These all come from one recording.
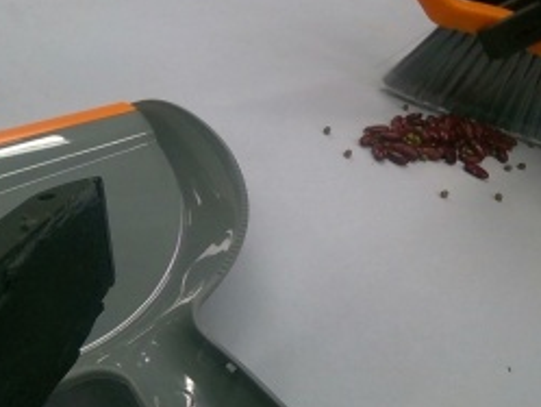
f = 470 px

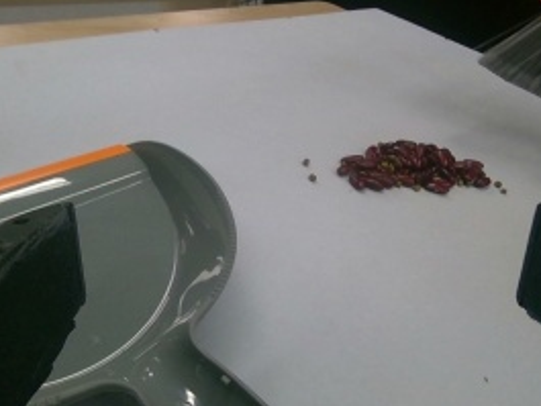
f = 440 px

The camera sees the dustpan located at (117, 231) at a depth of 213 mm.
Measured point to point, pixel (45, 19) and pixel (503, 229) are 1543 mm apart.
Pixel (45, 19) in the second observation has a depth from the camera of 1399 mm.
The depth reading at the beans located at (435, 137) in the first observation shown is 309 mm.
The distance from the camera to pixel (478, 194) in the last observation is 316 mm.
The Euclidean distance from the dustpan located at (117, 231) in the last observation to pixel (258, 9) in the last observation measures 509 mm.
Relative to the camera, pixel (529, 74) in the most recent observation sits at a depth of 346 mm.
